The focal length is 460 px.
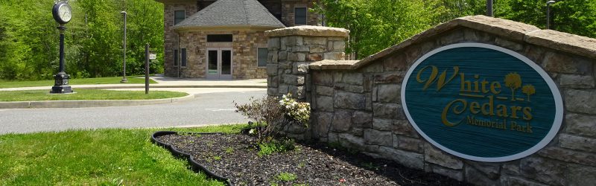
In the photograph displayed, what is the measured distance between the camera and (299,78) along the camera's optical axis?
6.71 metres

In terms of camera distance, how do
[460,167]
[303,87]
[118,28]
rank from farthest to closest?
[118,28] > [303,87] > [460,167]

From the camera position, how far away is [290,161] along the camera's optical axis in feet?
18.3

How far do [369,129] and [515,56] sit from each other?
7.01 feet

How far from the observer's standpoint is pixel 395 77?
5359 millimetres

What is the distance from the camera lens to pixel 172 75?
3562 cm

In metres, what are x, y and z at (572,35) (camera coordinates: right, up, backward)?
(2.32, 0.49, -3.92)

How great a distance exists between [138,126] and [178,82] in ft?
63.5

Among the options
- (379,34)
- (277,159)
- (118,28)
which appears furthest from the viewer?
(118,28)

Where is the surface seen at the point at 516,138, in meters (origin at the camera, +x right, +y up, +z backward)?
(1.96, -0.40, -4.15)

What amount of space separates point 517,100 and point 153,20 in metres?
53.9

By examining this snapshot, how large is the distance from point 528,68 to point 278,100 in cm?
376

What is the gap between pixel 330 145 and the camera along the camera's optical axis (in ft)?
21.0

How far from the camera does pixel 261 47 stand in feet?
101

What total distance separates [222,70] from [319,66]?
25.6m

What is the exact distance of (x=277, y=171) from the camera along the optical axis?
202 inches

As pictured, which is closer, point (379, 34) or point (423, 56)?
point (423, 56)

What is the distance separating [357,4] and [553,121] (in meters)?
20.8

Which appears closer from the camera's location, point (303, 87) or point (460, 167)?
point (460, 167)

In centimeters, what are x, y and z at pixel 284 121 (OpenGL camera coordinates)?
(-19, -42, -675)

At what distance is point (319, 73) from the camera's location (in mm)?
6656

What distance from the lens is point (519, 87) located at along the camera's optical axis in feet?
13.4

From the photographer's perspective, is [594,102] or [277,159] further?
[277,159]
